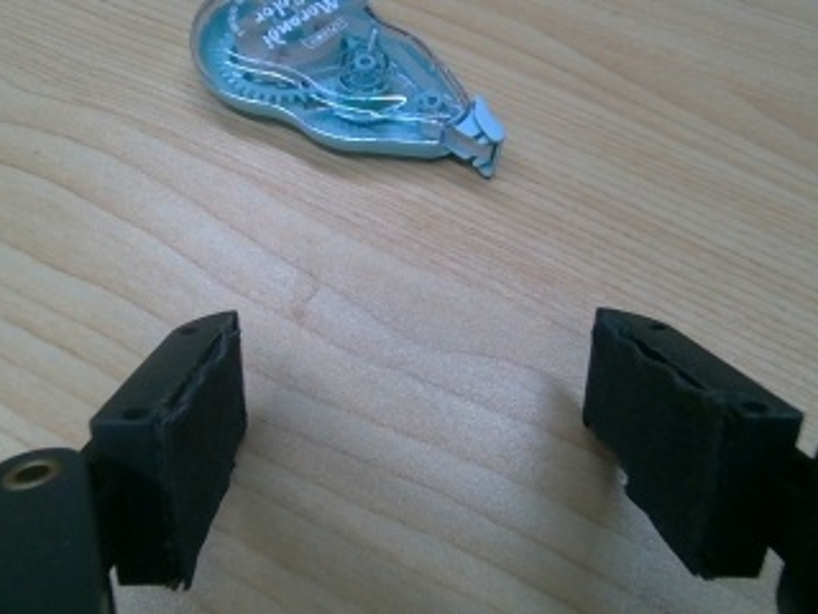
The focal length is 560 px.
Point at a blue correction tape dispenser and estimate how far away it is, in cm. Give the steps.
Pixel: (305, 62)
Edges: (195, 47), (482, 98)
Apparent size = sqrt((482 - 195)^2 + (98 - 47)^2) = 291 px
Actual size ≈ 8.0 cm
Distance from the camera = focal length * actual size / apparent size = 560 * 8.0 / 291 = 15.4 cm
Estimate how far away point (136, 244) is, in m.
0.127
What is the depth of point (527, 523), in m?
0.097
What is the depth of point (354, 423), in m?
0.106
